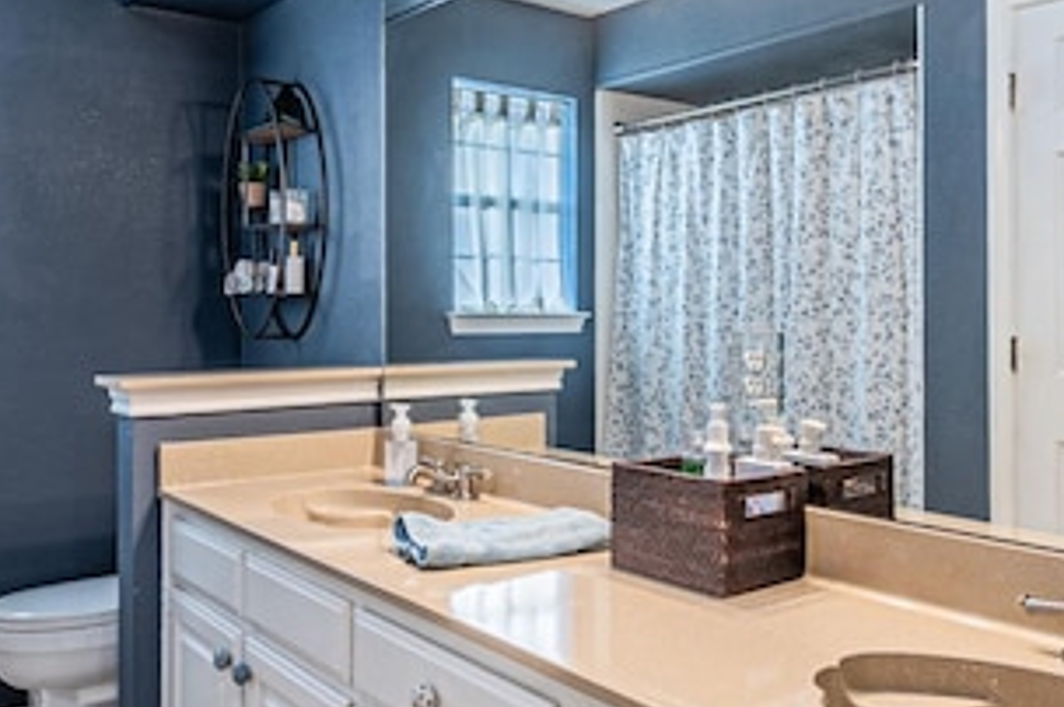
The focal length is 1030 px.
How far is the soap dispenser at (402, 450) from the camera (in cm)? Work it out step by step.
Edge pixels: (400, 402), (400, 487)
Actual size ≈ 19.2 cm
Size in pixels = 487 - 402 = 85 px
Depth = focal length × actual size / size in pixels = 1030 × 19.2 / 85 = 232.7 cm
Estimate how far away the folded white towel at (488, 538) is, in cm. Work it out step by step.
Edge pixels: (392, 542), (611, 535)
Actual size ≈ 35.4 cm
Size in pixels = √((611 - 392)² + (542 - 535)²) = 219 px
Depth = focal length × actual size / size in pixels = 1030 × 35.4 / 219 = 166.5 cm
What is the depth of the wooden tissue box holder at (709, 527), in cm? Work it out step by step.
Edge pixels: (611, 527), (807, 527)
Actual size ≈ 27.7 cm
Size in pixels = 807 - 611 = 196 px
Depth = focal length × actual size / size in pixels = 1030 × 27.7 / 196 = 145.6 cm
